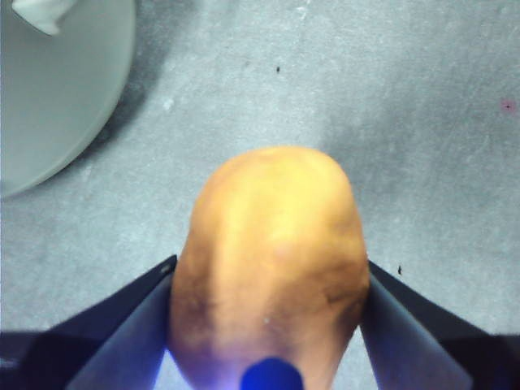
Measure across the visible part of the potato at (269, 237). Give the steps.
Actual span: about 5.7 cm
Endpoints: (269, 147), (269, 356)
Span in the image = 356 - 147 = 209 px
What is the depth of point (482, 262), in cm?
24.1
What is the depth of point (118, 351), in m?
0.08
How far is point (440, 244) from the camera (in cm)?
24.5
